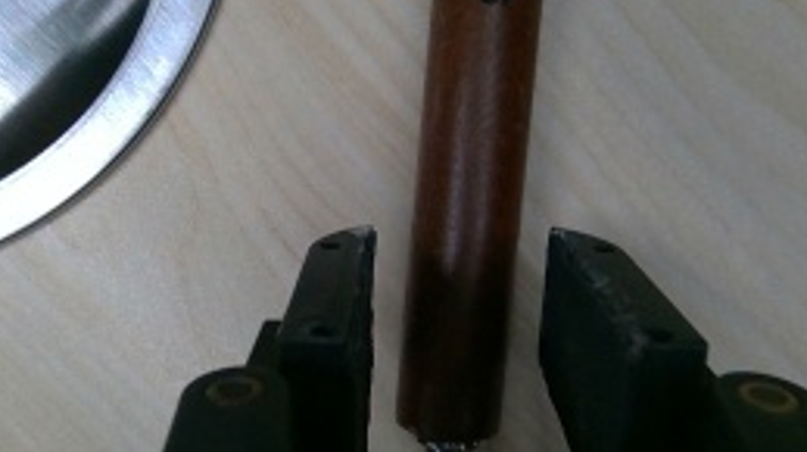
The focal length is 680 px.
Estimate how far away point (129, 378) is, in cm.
12.3
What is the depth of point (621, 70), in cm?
12.1
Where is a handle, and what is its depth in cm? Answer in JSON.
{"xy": [478, 91], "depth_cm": 9.0}
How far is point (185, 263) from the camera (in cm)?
12.3
